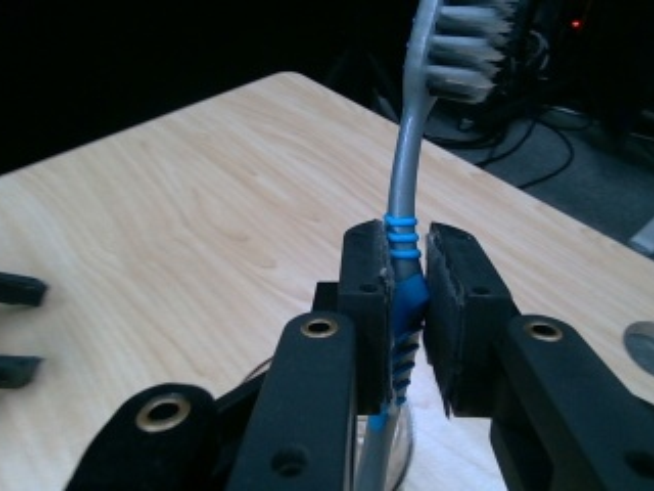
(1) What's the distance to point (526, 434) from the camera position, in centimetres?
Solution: Approximately 6.7 cm.
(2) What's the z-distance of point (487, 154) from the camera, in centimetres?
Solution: Approximately 161.2 cm.
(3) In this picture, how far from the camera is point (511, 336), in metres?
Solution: I'd estimate 0.068 m.
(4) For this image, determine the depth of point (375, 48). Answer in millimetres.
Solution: Its depth is about 1481 mm.
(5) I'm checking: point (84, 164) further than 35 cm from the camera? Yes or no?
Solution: Yes.
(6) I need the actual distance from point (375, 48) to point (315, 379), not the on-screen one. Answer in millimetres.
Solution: Best guess: 1583 mm.
